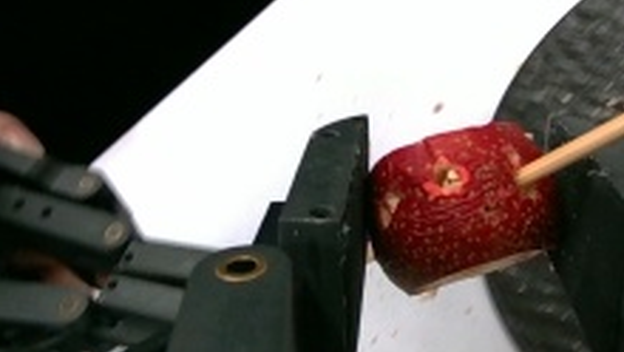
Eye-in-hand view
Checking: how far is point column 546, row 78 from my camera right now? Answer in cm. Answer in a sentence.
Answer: It's roughly 22.0 centimetres from the lens.
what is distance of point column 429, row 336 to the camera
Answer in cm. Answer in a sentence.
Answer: The depth is 21.4 centimetres.
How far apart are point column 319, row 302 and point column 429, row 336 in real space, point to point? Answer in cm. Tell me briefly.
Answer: Somewhere around 15.0 centimetres.
